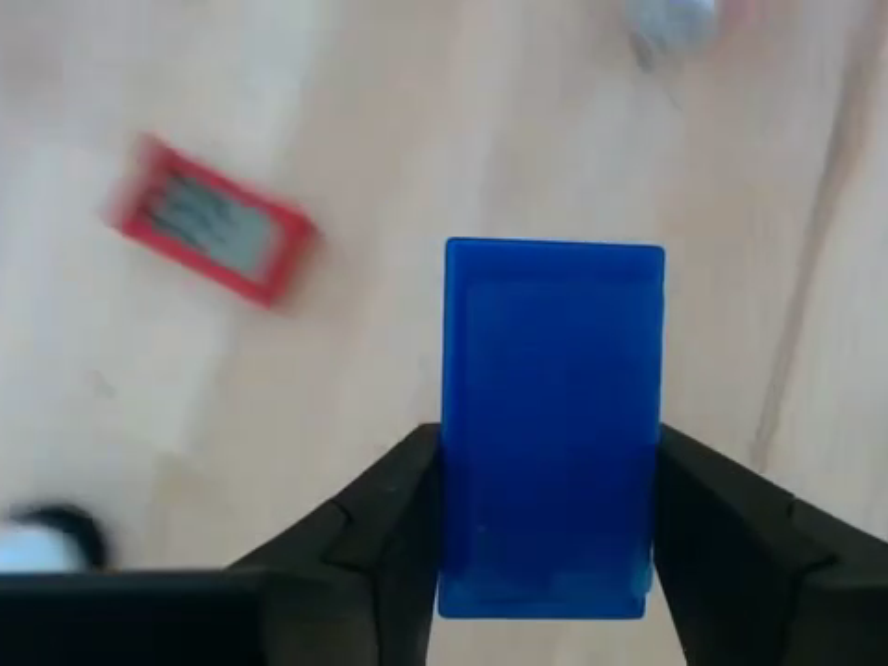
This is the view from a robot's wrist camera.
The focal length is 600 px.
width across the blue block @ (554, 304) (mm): 33
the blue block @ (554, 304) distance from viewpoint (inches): 4
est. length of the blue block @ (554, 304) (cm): 6
